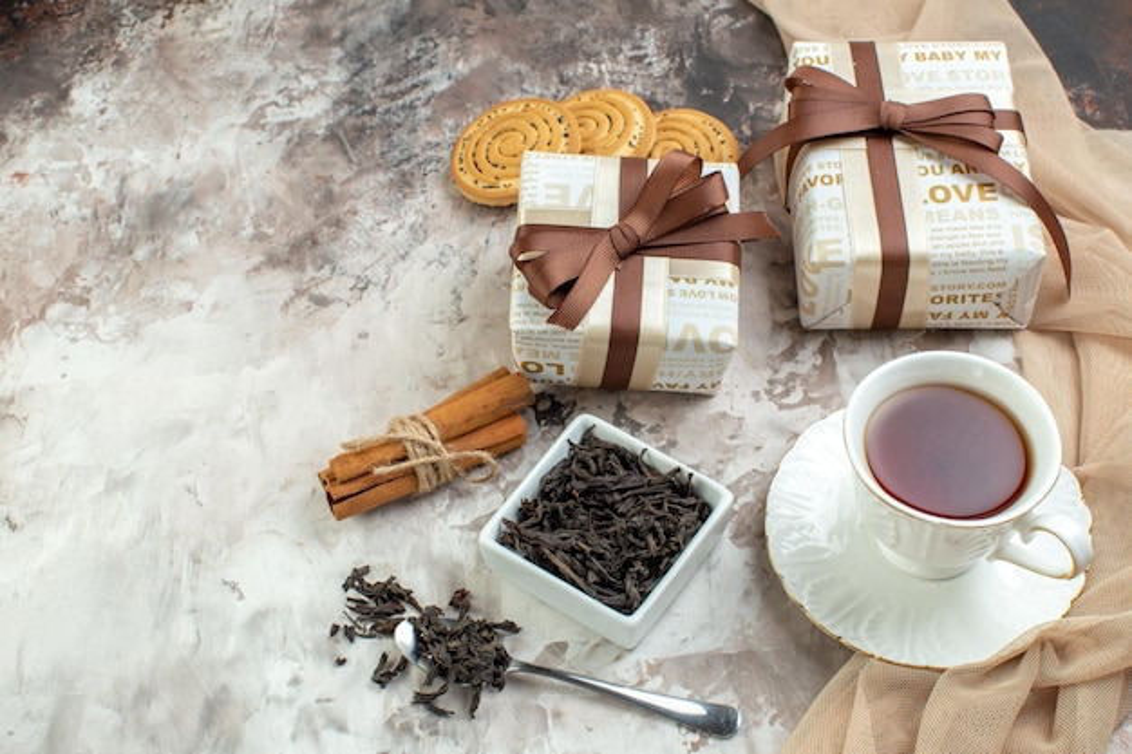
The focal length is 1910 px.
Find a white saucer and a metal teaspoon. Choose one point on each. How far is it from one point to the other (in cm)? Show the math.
White saucer: pixel (886, 592), depth ≈ 73.0 cm
Metal teaspoon: pixel (624, 693), depth ≈ 72.6 cm
Gap across the image ≈ 10.8 cm
Depth gap = 73.0 - 72.6 = 0.4 cm
Straight-line distance = √(gap across the image² + depth gap²) = √(10.8² + 0.4²) = 10.8 cm
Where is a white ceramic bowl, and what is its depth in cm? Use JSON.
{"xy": [572, 593], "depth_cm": 72.7}
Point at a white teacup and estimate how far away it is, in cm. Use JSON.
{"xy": [966, 534], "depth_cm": 68.4}
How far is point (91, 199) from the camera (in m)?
0.874
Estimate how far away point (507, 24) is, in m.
0.930
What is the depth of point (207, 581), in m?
0.766
